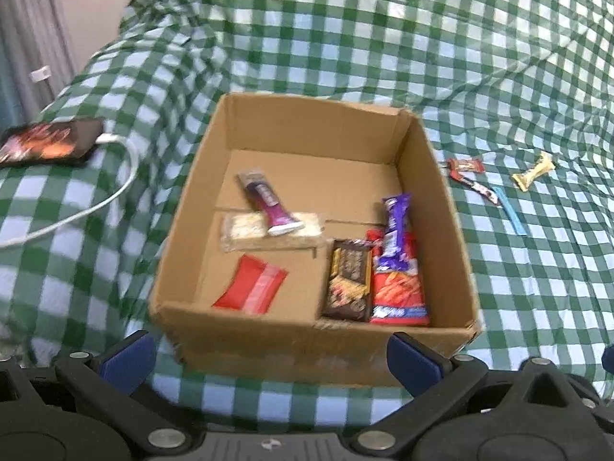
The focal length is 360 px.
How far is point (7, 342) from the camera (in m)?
0.26
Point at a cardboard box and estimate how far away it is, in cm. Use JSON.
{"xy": [330, 158], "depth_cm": 52.4}
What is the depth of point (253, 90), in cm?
65.7
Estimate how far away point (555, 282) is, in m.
0.41
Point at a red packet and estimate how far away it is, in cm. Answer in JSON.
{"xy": [255, 283], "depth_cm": 37.5}
